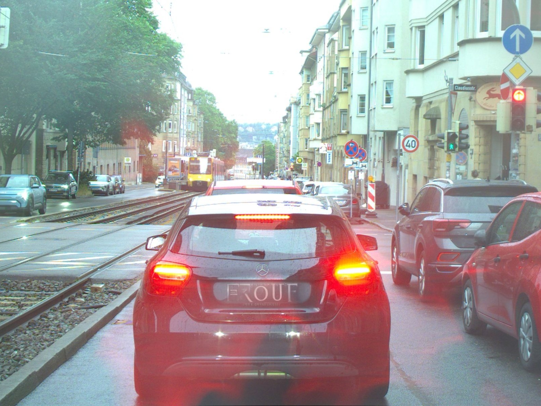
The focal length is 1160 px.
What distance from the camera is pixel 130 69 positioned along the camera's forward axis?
59.7 meters

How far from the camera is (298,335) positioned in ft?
24.7

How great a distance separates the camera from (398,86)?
5724 cm

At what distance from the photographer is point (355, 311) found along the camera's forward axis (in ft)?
25.1

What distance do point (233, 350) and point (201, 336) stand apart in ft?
0.75

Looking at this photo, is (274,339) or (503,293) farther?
(503,293)

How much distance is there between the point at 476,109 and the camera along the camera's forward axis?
36950mm

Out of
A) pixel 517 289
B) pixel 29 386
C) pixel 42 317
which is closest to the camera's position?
pixel 29 386

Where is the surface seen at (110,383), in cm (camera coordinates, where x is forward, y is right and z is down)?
(870, -120, 134)

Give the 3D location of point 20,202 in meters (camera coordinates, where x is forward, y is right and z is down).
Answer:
(43.10, -9.29, -0.02)

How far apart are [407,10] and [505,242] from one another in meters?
46.6

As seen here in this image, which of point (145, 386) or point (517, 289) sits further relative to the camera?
point (517, 289)

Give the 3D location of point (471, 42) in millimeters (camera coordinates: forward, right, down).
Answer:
(35447, 6150, -4884)

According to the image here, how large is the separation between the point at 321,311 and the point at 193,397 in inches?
45.9

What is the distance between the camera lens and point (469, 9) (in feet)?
130

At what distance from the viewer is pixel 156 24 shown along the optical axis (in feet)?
250

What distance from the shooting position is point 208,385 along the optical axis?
805 cm

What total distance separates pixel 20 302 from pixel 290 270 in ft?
27.4

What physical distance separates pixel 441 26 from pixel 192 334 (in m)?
40.3

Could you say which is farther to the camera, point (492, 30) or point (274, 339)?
point (492, 30)

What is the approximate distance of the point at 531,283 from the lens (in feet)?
30.8

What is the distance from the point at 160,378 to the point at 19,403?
0.97m

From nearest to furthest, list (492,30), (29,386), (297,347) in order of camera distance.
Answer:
1. (297,347)
2. (29,386)
3. (492,30)
